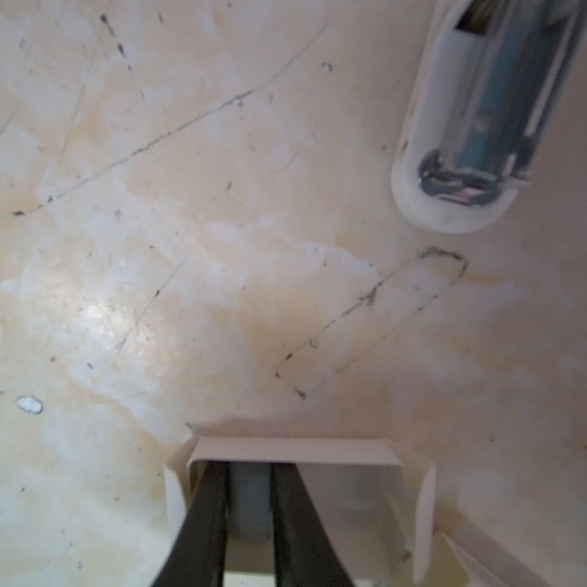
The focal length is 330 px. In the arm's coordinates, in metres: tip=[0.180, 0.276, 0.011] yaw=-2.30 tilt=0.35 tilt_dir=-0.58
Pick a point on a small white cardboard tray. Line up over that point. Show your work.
Small white cardboard tray: pixel (293, 450)
Going straight down, the gripper lands at: (242, 474)
Gap right in the image ≈ 0.015 m
Gap up in the image ≈ 0.008 m
Image right, in the arm's axes = (cos(yaw), sin(yaw)) = (cos(-2.30), sin(-2.30)) = (-0.666, -0.746)
Image up, in the arm's axes = (-sin(yaw), cos(yaw)) = (0.746, -0.666)
Move = gap right · image right + gap up · image up = 0.015 · (-0.666, -0.746) + 0.008 · (0.746, -0.666) = (-0.004, -0.017) m
Target = tip + move = (0.180, 0.276) + (-0.004, -0.017) = (0.176, 0.259) m
Distance to move = √((-0.004)² + (-0.017)²) = 0.017 m
Lined up before the move (within 0.02 m)? 0.017 < 0.02, so yes
